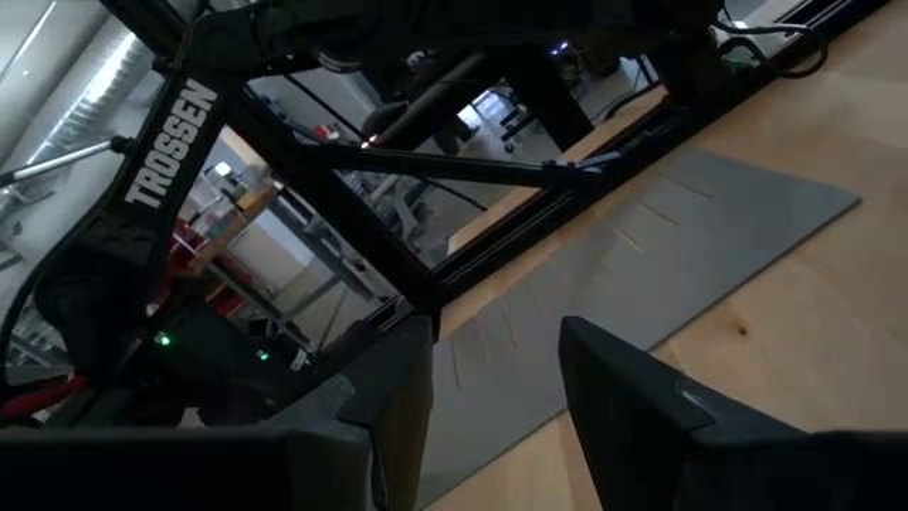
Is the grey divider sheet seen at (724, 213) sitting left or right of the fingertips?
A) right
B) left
A)
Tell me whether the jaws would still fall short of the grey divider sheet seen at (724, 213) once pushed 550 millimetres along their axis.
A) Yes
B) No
B)
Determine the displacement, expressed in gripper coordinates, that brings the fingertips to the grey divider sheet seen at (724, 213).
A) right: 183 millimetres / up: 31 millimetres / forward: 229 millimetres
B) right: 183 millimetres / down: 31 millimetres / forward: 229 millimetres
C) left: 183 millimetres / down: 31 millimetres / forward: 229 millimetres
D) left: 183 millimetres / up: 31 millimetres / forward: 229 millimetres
B)
